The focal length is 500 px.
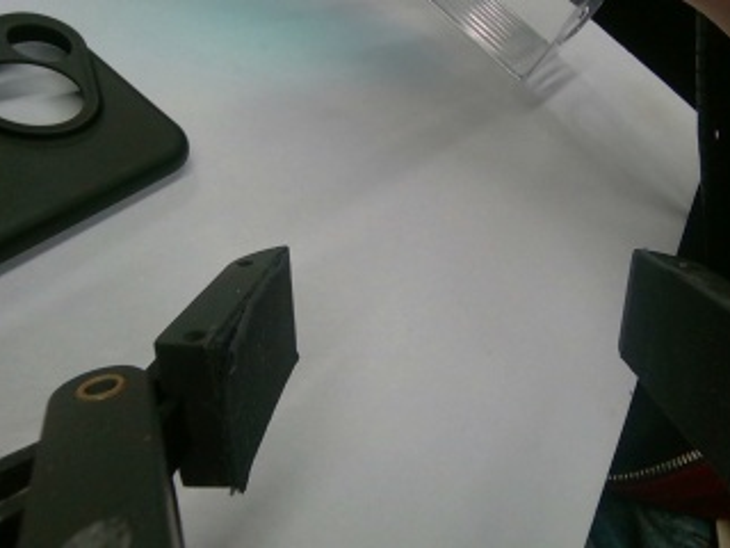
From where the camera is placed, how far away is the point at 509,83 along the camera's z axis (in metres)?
0.34

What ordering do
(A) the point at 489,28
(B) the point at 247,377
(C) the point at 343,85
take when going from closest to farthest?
(B) the point at 247,377 < (C) the point at 343,85 < (A) the point at 489,28

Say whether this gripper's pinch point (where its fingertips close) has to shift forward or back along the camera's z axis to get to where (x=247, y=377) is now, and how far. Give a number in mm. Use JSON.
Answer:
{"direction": "back", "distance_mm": 31}

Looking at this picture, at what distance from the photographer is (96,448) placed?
0.187 ft

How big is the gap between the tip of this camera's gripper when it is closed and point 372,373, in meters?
0.08

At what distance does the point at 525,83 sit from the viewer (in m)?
0.35

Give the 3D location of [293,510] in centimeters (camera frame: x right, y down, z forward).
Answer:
(-2.0, 6.8, 14.5)

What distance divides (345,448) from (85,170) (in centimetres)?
12.1

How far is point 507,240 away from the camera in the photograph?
0.816ft

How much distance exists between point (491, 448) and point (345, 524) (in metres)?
0.06

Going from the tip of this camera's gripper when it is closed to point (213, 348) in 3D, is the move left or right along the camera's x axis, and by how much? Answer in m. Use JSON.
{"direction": "left", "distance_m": 0.040}

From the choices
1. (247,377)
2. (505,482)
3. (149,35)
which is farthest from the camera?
(149,35)

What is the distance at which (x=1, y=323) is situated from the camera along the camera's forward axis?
14.2cm

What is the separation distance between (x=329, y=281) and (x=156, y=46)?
13.1 centimetres

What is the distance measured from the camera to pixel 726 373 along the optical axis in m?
0.07

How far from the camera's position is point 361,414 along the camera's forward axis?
0.17m

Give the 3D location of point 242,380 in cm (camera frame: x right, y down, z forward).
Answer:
(-1.8, 1.6, 7.7)

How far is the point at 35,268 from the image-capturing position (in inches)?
6.04

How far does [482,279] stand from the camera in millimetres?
226

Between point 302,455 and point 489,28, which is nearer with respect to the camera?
point 302,455

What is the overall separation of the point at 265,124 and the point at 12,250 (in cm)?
11.1

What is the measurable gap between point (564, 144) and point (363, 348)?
0.23 meters

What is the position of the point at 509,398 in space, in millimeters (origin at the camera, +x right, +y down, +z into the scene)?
(59, 50, 196)

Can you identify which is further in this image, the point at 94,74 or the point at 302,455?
the point at 94,74

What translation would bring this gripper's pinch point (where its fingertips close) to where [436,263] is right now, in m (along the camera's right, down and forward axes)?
(0.013, -0.007, 0.110)

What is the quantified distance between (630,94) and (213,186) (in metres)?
0.40

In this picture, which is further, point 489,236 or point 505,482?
point 489,236
